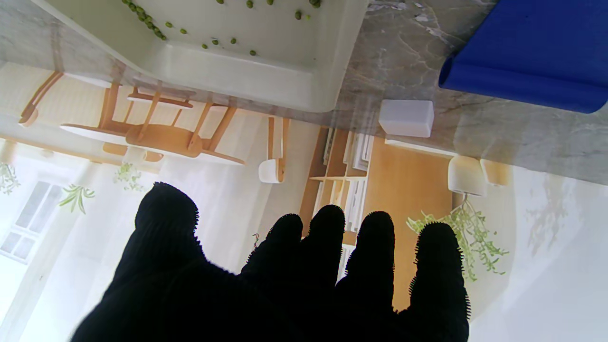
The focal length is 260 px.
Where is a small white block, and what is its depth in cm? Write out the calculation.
Pixel: (407, 118)
Edge pixels: (378, 117), (433, 119)
Span in pixels = √((433 - 378)² + (119 - 117)²) = 55 px
Real span ≈ 6.3 cm
Distance from the camera = focal length × real span / span in pixels = 260 × 6.3 / 55 = 29.8 cm
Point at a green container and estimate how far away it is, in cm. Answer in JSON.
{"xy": [244, 73], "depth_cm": 29.1}
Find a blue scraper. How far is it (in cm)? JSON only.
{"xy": [527, 57], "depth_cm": 17.8}
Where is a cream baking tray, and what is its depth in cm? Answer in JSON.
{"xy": [266, 80], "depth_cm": 29.0}
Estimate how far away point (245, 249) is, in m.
0.458
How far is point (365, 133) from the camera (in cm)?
51.1
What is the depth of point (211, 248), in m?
0.461
